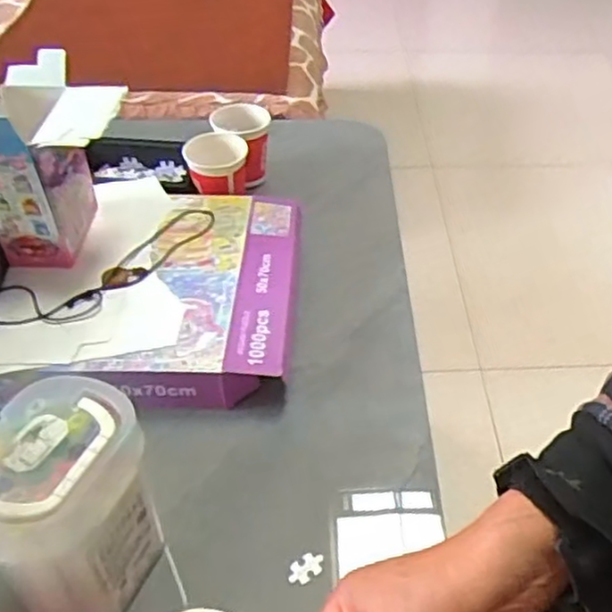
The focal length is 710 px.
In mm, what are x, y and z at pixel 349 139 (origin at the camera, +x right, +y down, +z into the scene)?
(60, -228, 963)

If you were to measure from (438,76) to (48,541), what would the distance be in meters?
2.451

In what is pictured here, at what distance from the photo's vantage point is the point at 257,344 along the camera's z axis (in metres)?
0.660

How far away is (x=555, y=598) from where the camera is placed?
34.9 cm

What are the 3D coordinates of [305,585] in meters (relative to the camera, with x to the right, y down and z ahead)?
(0.001, 0.211, 0.553)

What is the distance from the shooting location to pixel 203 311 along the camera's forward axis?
690mm

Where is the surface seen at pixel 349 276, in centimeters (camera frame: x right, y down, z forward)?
(5.0, -3.4, 80.4)

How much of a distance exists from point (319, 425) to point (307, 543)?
4.28 inches

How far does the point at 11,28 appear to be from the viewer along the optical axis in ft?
5.535

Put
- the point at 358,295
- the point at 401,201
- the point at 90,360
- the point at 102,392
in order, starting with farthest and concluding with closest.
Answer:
the point at 401,201, the point at 358,295, the point at 90,360, the point at 102,392

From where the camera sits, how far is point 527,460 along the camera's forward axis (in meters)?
0.363

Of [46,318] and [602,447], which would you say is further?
[46,318]

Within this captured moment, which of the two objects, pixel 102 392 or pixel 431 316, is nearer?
pixel 102 392

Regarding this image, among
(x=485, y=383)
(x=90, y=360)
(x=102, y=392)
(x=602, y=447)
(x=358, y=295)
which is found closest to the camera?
(x=602, y=447)

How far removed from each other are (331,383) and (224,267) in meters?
0.161

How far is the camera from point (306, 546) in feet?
1.895

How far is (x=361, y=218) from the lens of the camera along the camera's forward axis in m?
0.894

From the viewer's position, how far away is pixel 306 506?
59.8 cm

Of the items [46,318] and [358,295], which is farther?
[358,295]

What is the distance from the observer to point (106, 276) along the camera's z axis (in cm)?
71.9

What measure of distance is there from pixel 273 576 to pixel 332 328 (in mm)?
268

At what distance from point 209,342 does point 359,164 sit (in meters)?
0.392

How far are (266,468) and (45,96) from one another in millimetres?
400
